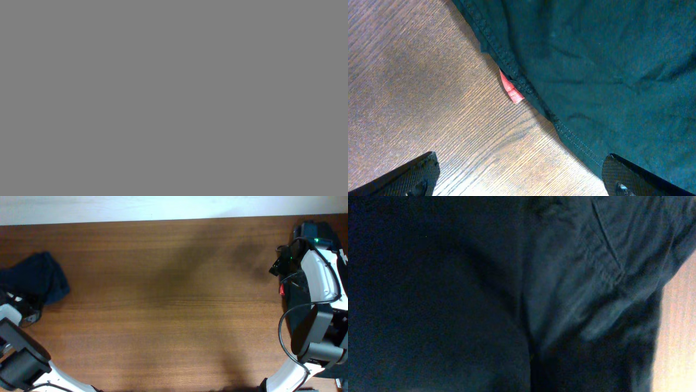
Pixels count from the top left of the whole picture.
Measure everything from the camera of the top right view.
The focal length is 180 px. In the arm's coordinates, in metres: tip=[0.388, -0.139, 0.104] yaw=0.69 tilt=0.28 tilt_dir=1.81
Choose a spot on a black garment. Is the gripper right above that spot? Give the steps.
Black garment: pixel (609, 65)
Going straight down, the gripper lands at: (509, 109)
Gap right in the picture ≈ 0.118 m
Gap up in the picture ≈ 0.050 m
Picture right, in the arm's axes = (cos(yaw), sin(yaw)) = (cos(0.69), sin(0.69)) = (0.771, 0.637)
Picture up, in the arm's axes = (-sin(yaw), cos(yaw)) = (-0.637, 0.771)
Move = gap right · picture right + gap up · picture up = 0.118 · (0.771, 0.637) + 0.050 · (-0.637, 0.771) = (0.059, 0.114) m
Target = tip + move = (0.388, -0.139) + (0.059, 0.114) = (0.447, -0.025) m
Length of the move = √(0.059² + 0.114²) = 0.128 m
Lined up (within 0.02 m)? 0.128 ≥ 0.02, so no
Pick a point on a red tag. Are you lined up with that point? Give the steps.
Red tag: pixel (511, 90)
Going straight down, the gripper lands at: (509, 109)
Gap right in the picture ≈ 0.003 m
Gap up in the picture ≈ 0.024 m
Picture right, in the arm's axes = (cos(yaw), sin(yaw)) = (cos(0.69), sin(0.69)) = (0.771, 0.637)
Picture up, in the arm's axes = (-sin(yaw), cos(yaw)) = (-0.637, 0.771)
Move = gap right · picture right + gap up · picture up = 0.003 · (0.771, 0.637) + 0.024 · (-0.637, 0.771) = (-0.013, 0.020) m
Target = tip + move = (0.388, -0.139) + (-0.013, 0.020) = (0.375, -0.119) m
Length of the move = √((-0.013)² + 0.020²) = 0.024 m
Lined up (within 0.02 m)? 0.024 ≥ 0.02, so no
